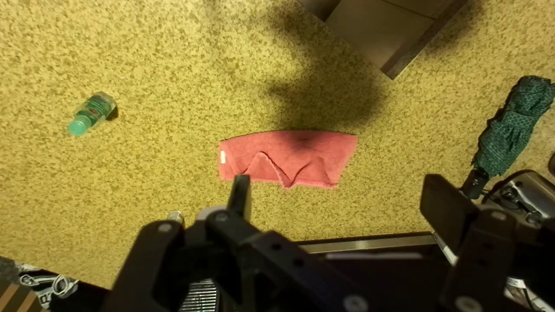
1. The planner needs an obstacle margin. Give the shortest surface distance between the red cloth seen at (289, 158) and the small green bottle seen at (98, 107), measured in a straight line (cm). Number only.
19.5
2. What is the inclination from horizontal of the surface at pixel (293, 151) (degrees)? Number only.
5
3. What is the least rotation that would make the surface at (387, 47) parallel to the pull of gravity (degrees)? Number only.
87
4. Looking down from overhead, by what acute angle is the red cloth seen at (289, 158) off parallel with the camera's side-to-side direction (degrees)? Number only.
2
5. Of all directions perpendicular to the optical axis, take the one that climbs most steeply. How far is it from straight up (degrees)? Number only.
58
